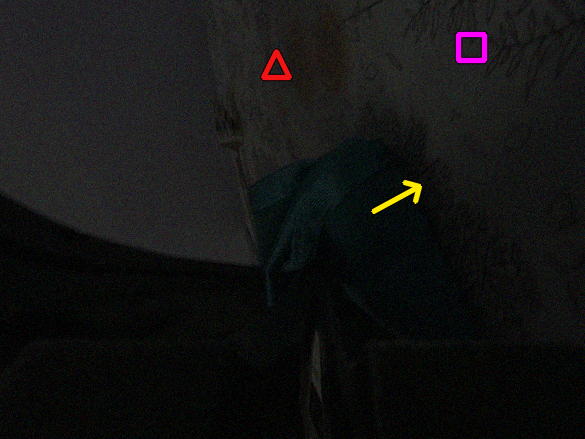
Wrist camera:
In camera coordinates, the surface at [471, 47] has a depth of 77 millimetres.
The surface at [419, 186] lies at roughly 109 millimetres from the camera.
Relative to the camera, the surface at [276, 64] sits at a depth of 222 millimetres.
